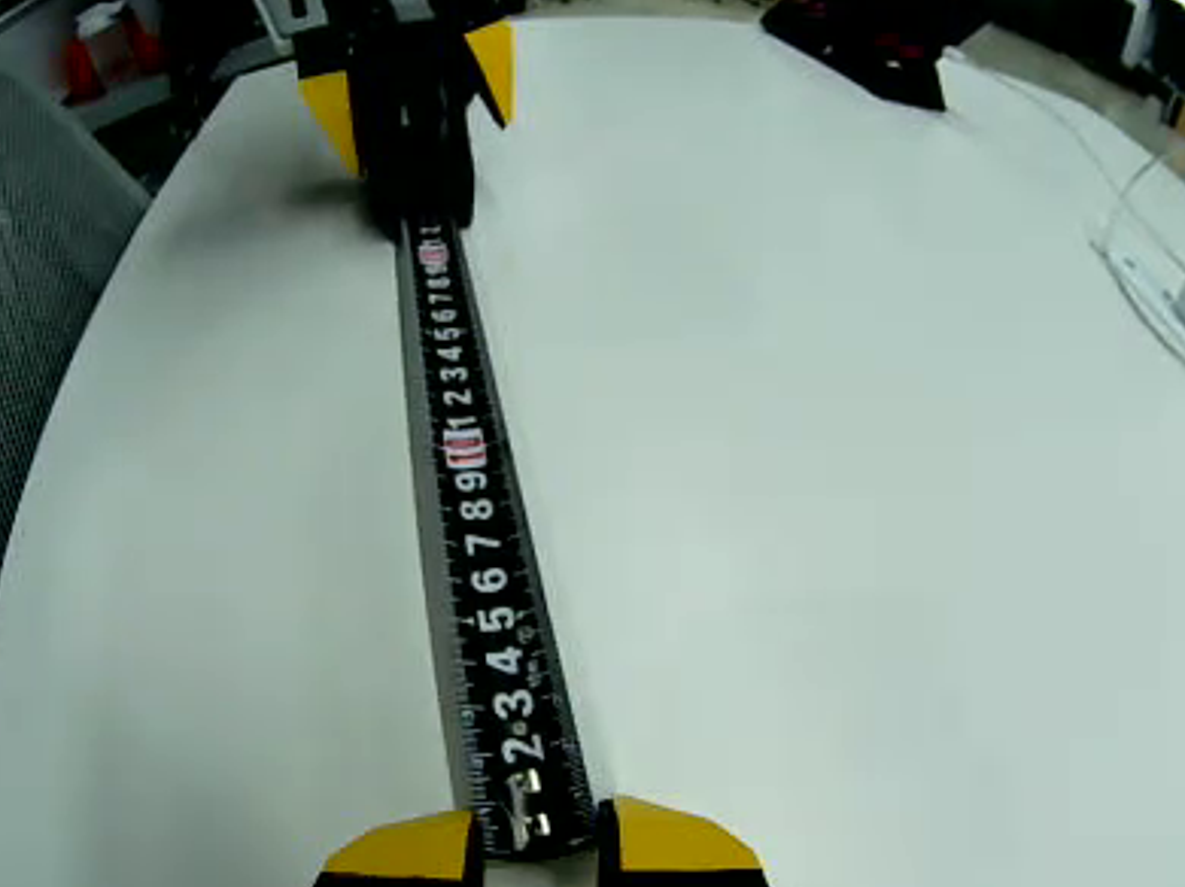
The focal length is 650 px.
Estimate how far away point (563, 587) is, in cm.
16.1
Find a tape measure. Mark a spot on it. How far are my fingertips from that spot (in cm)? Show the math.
Where the fingertips would meet: pixel (561, 783), depth ≈ 12.5 cm
Tape measure: pixel (505, 691), depth ≈ 13.2 cm
Ahead = object depth - fingertip depth = 13.2 - 12.5 = 0.7 cm
Right of the fingertips ≈ -1.2 cm
Down from the fingertips ≈ -1.9 cm
Distance = √(ahead² + right² + down²) = √(0.7² + (-1.2)² + (-1.9)²) = 2.4 cm
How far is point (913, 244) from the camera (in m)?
0.254
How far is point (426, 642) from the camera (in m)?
0.152
